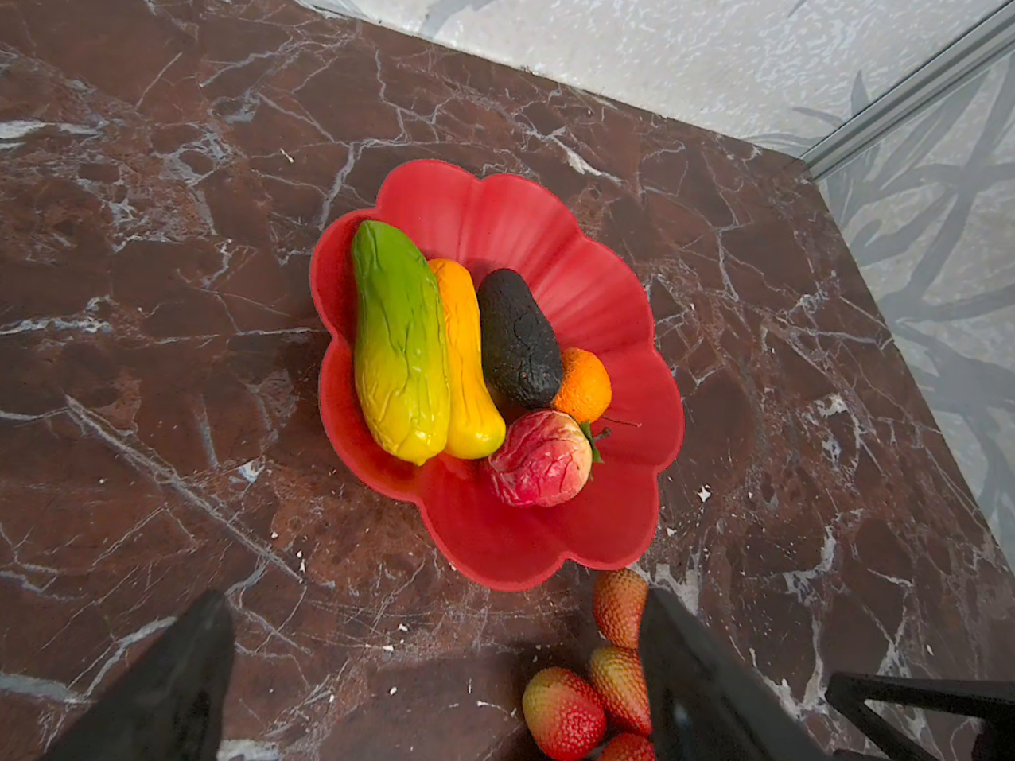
<question>Which of these is longer in real life, the red scalloped fruit bowl at pixel (499, 223) or the strawberry-like fruit at pixel (562, 706)?</question>
<answer>The red scalloped fruit bowl</answer>
<question>Picture-wise, does getting the red scalloped fruit bowl at pixel (499, 223) to the strawberry at pixel (621, 590) require moving it down or up?</question>
<answer>Down</answer>
<question>Given the location of the strawberry at pixel (621, 590), what camera-frame translation (left/right, up/down, forward/back) would bring the strawberry-like fruit at pixel (562, 706) to it?</question>
<answer>Right by 39 mm, up by 43 mm, forward by 25 mm</answer>
